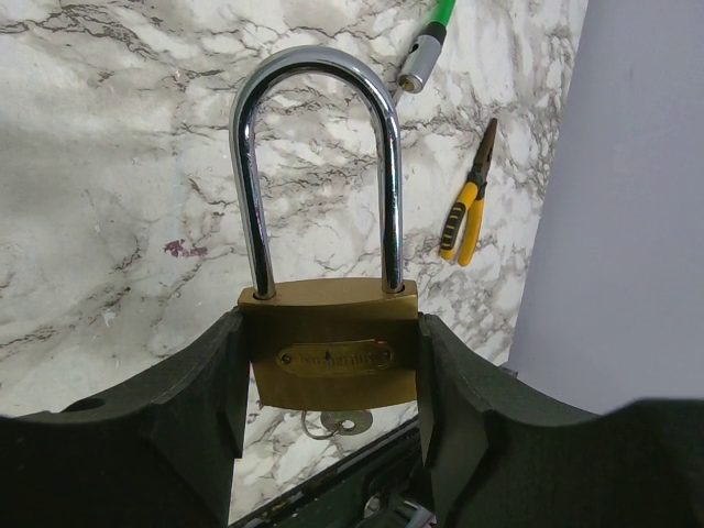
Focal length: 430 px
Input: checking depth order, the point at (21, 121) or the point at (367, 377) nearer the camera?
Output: the point at (367, 377)
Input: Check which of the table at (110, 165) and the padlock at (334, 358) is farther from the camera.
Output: the table
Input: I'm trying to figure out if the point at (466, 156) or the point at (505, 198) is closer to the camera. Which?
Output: the point at (466, 156)
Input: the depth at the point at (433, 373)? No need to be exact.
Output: 11 centimeters
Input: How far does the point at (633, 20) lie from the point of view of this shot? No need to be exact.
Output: 60 centimeters
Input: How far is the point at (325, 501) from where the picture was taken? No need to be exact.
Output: 40 centimeters
